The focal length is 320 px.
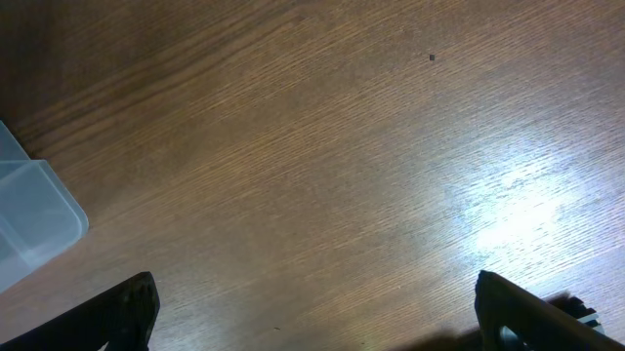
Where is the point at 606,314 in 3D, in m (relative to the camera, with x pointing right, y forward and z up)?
(0.270, 0.286, -0.127)

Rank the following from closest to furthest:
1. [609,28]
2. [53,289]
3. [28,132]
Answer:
1. [609,28]
2. [28,132]
3. [53,289]

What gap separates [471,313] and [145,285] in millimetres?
295

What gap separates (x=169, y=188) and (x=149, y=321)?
0.642 feet

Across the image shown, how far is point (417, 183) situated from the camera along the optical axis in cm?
26.6

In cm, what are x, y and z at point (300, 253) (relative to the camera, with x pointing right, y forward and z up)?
(-0.8, 28.1, -7.0)

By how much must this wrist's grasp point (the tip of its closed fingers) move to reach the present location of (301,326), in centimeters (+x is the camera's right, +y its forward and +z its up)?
(-0.8, 20.1, -10.7)

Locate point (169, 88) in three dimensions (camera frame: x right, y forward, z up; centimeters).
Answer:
(-11.4, 25.5, 7.0)

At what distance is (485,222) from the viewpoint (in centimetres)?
27.1

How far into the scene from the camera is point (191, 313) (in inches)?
11.64

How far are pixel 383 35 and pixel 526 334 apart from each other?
22.5 centimetres

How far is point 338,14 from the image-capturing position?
24.2cm

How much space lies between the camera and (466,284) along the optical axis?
283mm

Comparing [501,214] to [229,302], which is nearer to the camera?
[501,214]

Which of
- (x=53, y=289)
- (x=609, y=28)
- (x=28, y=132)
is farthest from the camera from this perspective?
(x=53, y=289)

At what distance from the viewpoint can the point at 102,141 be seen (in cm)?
26.5

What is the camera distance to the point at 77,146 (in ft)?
0.874

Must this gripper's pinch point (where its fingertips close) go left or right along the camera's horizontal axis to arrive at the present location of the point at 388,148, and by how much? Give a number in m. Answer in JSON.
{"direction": "right", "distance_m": 0.065}

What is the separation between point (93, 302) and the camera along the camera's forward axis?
7.4 centimetres

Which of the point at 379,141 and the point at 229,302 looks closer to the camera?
the point at 379,141

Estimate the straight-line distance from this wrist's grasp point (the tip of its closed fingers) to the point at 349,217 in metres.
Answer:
0.182

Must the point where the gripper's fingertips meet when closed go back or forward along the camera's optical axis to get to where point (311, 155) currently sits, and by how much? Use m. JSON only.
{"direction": "forward", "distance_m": 0.169}

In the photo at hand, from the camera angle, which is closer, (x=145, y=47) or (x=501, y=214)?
(x=145, y=47)

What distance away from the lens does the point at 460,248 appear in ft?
0.908

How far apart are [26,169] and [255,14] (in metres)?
0.224

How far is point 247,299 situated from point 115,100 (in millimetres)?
206

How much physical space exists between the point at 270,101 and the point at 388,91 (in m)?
0.095
